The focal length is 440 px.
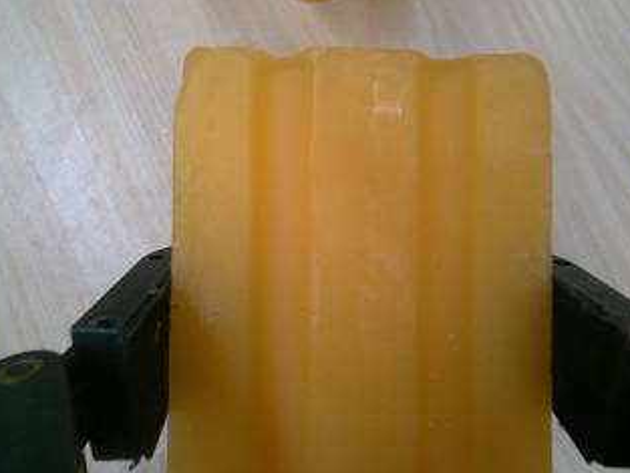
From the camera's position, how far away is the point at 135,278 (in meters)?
0.078

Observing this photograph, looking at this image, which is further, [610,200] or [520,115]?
[610,200]

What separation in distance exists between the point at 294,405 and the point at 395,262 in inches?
1.16

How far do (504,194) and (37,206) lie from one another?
0.496ft

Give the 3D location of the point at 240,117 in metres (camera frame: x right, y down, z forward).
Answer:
(-0.013, -0.020, 0.075)

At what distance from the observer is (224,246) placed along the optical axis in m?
0.074

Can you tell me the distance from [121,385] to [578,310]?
7.4 cm

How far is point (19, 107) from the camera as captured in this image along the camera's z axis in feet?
0.508

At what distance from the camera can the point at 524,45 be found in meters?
0.166

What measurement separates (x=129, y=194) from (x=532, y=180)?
129 mm

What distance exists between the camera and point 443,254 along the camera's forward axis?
7.4cm

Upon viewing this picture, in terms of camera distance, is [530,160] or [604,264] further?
[604,264]

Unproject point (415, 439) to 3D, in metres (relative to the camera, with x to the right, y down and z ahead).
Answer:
(0.017, 0.034, 0.074)

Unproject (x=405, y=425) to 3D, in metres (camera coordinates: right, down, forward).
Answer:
(0.015, 0.032, 0.074)

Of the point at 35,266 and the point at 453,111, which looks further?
the point at 35,266

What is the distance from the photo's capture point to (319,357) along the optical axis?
0.240ft

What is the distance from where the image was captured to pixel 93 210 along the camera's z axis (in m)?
0.153

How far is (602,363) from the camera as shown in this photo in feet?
0.224

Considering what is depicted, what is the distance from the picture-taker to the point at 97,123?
156 mm

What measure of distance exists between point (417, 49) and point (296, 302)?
0.420ft

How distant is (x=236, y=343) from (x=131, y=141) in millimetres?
110
